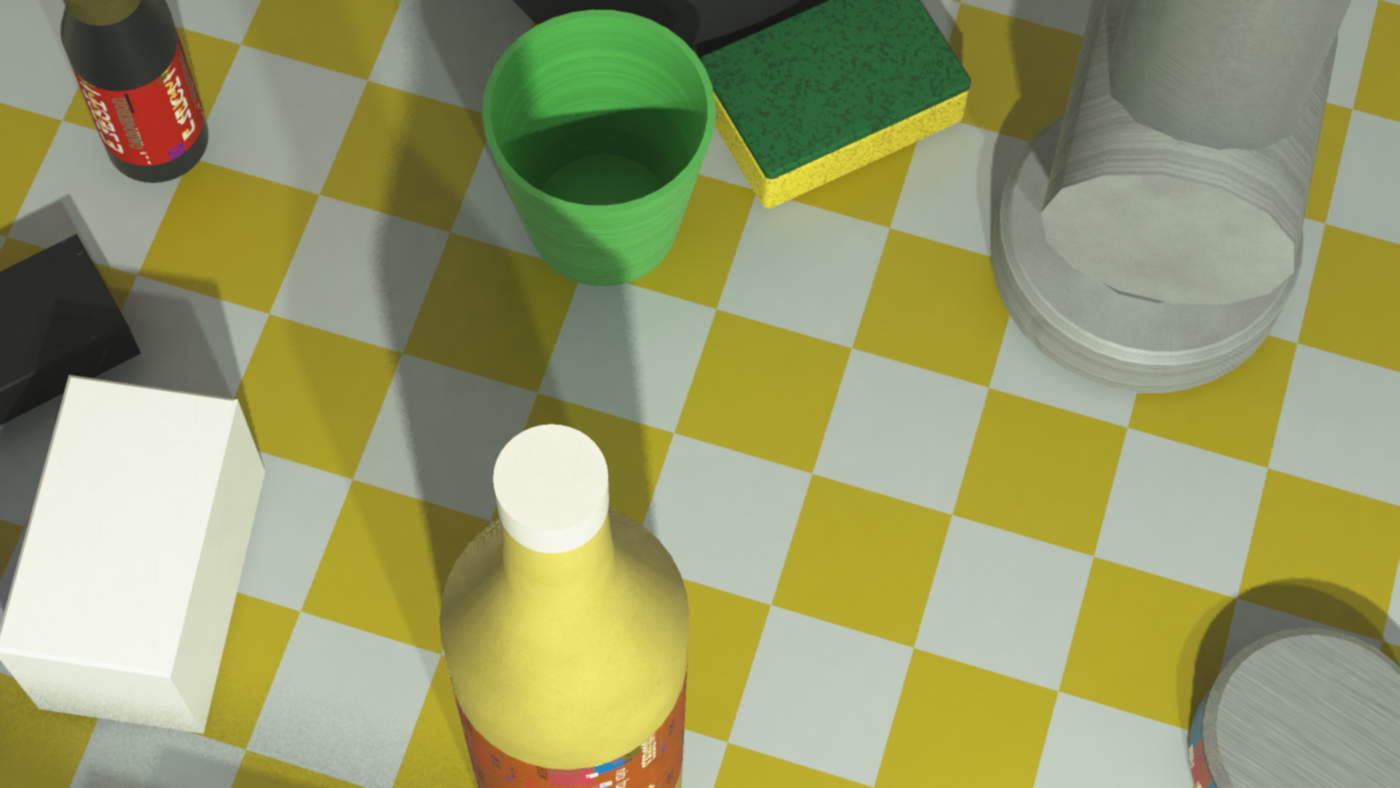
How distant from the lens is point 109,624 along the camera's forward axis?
0.873 m

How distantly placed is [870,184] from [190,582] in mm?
330

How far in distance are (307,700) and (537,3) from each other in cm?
30.7

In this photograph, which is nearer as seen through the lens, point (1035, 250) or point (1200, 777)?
point (1200, 777)

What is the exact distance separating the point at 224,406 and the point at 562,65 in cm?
19.2

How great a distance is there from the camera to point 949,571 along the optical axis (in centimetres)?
96.5

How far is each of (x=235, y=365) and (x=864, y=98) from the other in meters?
0.275

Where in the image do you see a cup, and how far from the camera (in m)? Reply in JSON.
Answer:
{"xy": [600, 139], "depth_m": 1.022}

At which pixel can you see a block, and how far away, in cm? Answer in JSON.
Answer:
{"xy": [133, 554], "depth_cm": 88.3}

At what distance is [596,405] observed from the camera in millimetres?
990

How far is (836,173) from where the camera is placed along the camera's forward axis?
1026 mm

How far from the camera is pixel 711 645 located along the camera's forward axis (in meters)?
0.951

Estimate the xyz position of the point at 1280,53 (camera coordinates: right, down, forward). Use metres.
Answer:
(0.188, -0.110, 0.807)

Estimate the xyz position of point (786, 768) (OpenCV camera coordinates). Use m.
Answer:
(0.032, 0.140, 0.932)

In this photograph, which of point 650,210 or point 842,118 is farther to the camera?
point 842,118

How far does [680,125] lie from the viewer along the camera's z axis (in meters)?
0.984

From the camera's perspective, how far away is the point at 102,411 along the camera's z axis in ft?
2.968

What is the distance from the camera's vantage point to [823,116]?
1008 mm

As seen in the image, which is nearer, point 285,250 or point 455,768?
point 455,768
